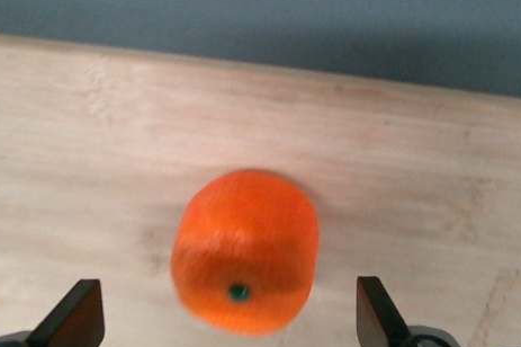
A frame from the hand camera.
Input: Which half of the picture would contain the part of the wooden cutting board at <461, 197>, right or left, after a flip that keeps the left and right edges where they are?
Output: Right
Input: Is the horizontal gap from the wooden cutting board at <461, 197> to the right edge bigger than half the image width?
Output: No
